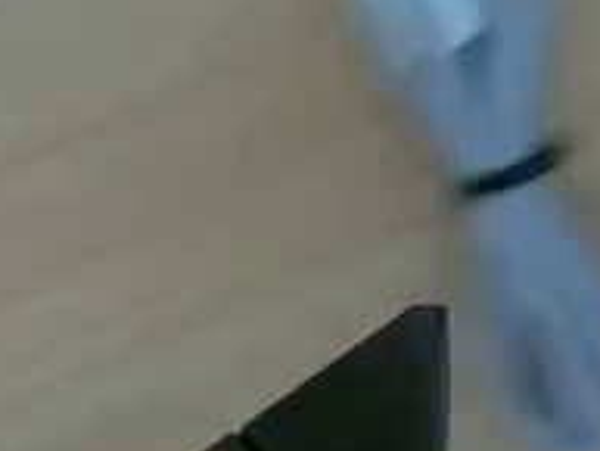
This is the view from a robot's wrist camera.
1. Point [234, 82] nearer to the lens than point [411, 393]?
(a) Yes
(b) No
(b) No
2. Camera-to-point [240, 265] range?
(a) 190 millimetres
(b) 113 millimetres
(a) 190 millimetres
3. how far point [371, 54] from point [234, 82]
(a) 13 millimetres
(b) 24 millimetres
(b) 24 millimetres
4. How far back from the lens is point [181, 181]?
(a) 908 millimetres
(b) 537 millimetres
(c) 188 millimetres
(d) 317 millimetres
(c) 188 millimetres
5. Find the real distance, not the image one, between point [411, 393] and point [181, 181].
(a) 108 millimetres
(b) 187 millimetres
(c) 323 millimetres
(a) 108 millimetres
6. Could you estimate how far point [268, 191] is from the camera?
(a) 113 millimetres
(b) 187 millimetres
(b) 187 millimetres
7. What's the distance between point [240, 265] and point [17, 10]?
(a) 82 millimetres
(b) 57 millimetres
(b) 57 millimetres
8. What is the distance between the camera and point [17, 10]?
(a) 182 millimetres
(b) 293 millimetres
(a) 182 millimetres
